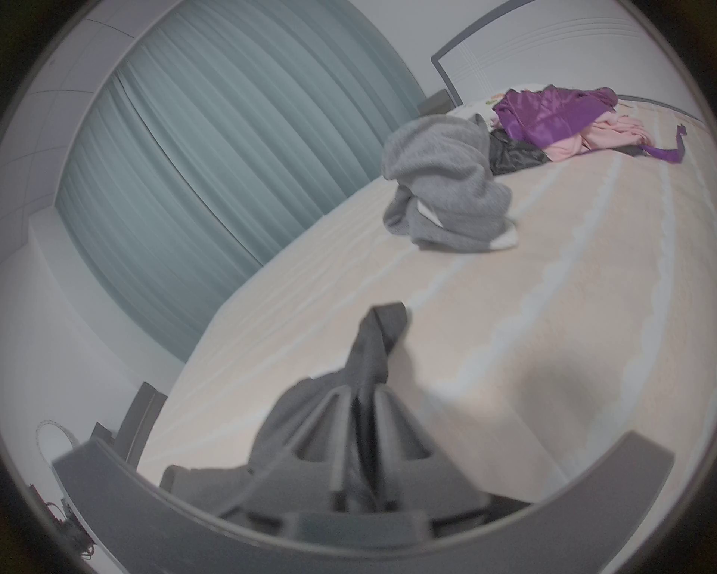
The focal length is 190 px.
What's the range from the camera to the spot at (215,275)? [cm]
131.3 cm
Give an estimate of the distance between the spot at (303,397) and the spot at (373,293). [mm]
121 mm
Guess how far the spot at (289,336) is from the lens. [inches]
9.9 in
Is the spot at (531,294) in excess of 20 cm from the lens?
no
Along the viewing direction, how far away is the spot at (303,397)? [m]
0.135 m
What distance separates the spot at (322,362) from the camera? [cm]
17.6 cm
